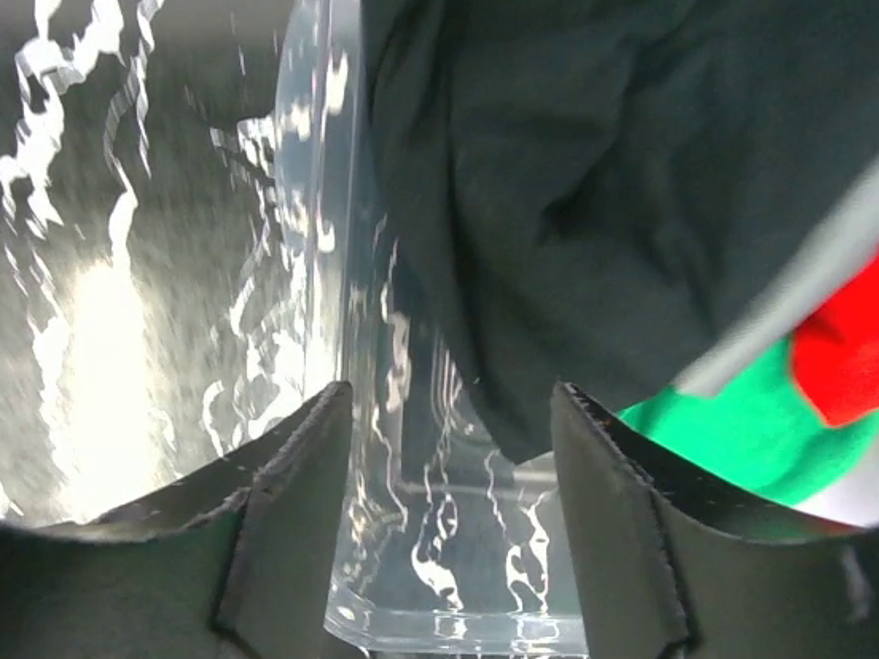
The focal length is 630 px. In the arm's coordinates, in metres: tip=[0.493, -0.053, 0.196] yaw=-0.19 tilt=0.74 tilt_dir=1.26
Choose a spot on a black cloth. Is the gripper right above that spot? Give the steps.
Black cloth: pixel (621, 115)
Where the gripper would land: (417, 304)
Gap right in the image ~ 0.079 m
Gap up in the image ~ 0.082 m
Image right, in the arm's axes = (cos(yaw), sin(yaw)) = (cos(-0.19), sin(-0.19)) = (0.982, -0.189)
Image up, in the arm's axes = (-sin(yaw), cos(yaw)) = (0.189, 0.982)
Move = gap right * image right + gap up * image up = 0.079 * (0.982, -0.189) + 0.082 * (0.189, 0.982) = (0.093, 0.066) m
Target = tip + move = (0.493, -0.053) + (0.093, 0.066) = (0.586, 0.013) m
Distance to move = sqrt(0.093**2 + 0.066**2) = 0.114 m
Lined up (within 0.02 m)? 0.114 >= 0.02, so no
